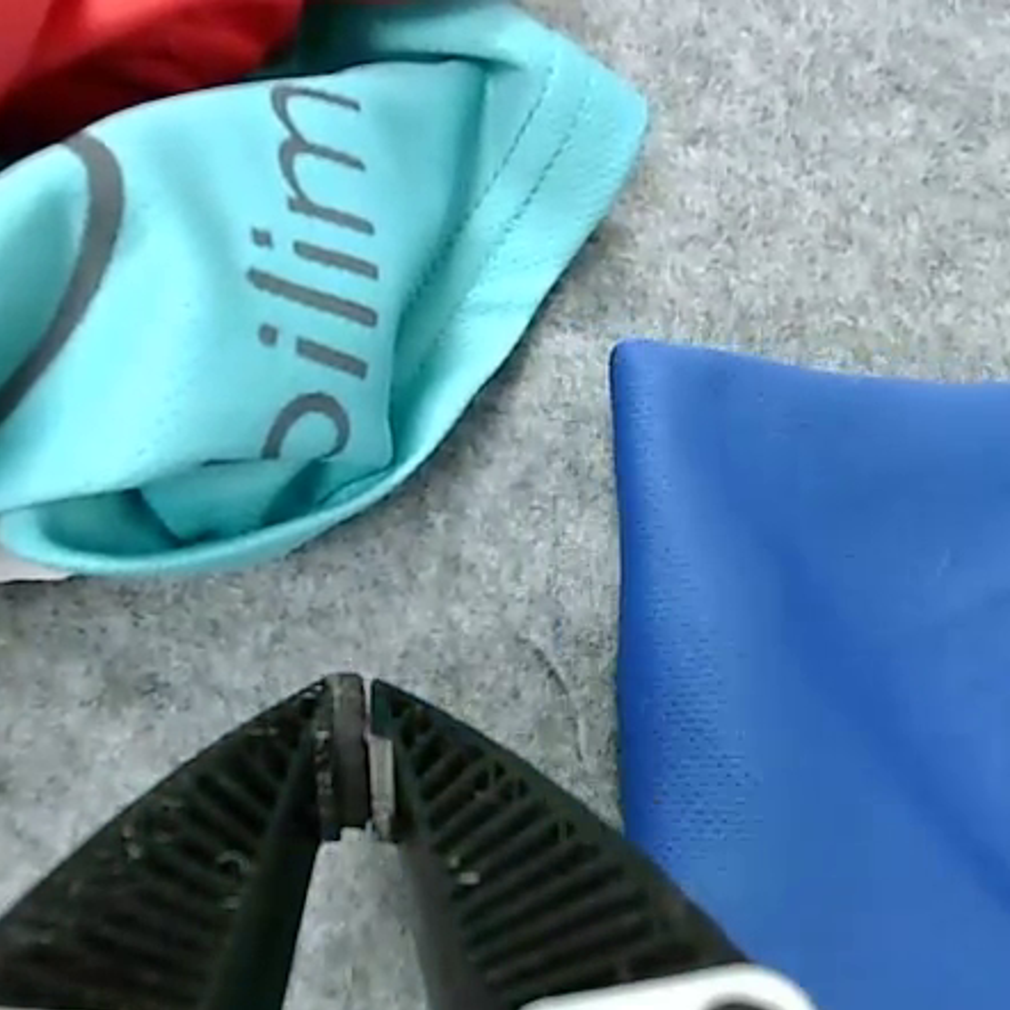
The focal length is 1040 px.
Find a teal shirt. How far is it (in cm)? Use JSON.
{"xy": [193, 332], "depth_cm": 11.6}
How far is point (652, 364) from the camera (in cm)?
17.5
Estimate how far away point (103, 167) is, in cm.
11.1
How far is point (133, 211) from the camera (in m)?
0.114
